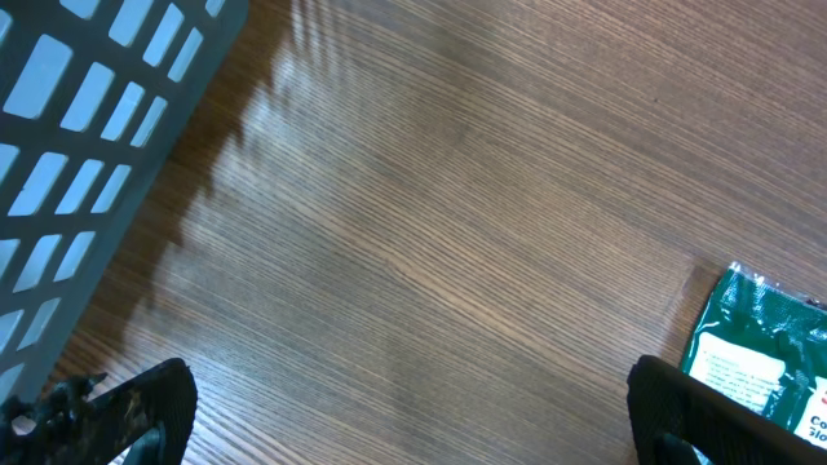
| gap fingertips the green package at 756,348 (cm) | 26.3 |
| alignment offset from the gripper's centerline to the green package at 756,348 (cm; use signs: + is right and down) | 20.8, 10.1 |
